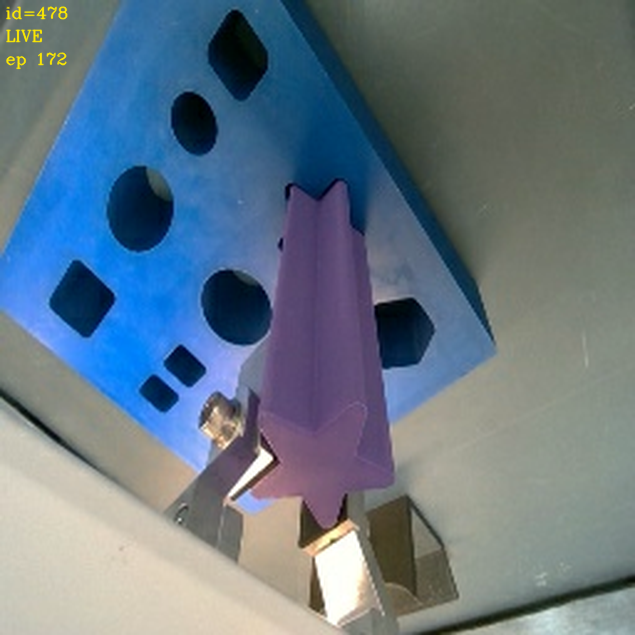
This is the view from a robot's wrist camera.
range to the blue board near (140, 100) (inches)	7
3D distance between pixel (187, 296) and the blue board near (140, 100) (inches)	3
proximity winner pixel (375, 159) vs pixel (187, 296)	pixel (375, 159)
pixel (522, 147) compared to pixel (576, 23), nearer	pixel (576, 23)
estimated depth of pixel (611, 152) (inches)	9
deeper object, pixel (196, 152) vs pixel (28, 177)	pixel (28, 177)
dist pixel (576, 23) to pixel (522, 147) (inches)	2
